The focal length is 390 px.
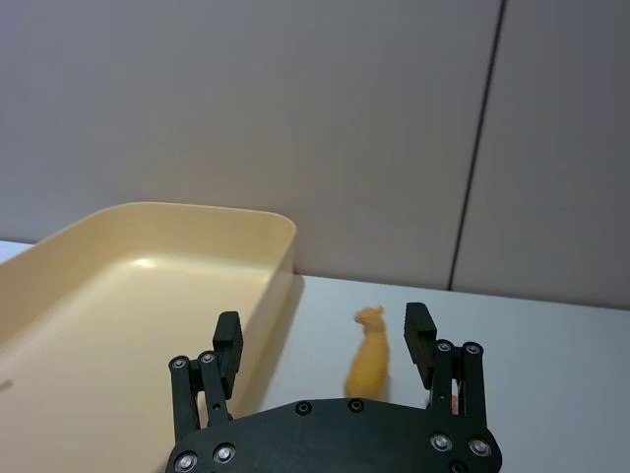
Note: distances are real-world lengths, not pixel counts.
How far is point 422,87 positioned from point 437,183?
0.103m

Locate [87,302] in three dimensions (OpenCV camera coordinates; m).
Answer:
(-0.253, 0.073, 0.431)

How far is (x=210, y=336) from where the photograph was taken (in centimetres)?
39.1

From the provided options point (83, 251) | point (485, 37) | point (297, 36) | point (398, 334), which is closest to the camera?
point (485, 37)

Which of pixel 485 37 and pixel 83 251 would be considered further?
pixel 83 251

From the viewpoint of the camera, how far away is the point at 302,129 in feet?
1.367

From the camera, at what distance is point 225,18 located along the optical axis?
0.371 m

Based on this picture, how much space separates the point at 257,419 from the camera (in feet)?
0.366

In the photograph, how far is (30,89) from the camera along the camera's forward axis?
0.447 meters

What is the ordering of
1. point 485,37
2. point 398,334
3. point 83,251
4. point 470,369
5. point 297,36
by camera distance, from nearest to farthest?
point 470,369 → point 485,37 → point 297,36 → point 398,334 → point 83,251

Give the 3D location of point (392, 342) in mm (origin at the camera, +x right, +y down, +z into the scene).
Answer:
(80, 107, 392)

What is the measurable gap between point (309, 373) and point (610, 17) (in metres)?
0.392

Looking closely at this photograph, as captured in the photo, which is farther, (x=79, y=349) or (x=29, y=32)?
(x=29, y=32)

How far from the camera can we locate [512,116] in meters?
0.365

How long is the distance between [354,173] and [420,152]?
0.074 m

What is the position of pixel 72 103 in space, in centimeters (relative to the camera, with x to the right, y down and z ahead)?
(-28.0, -15.5, 44.7)

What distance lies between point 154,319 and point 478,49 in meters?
0.416

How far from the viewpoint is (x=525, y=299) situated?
46.1 cm

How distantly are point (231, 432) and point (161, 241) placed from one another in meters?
0.430

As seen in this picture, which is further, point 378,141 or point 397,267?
point 397,267

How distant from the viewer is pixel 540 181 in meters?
0.390

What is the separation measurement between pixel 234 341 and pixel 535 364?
12.97 inches

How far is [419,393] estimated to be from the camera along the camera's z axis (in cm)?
33.9
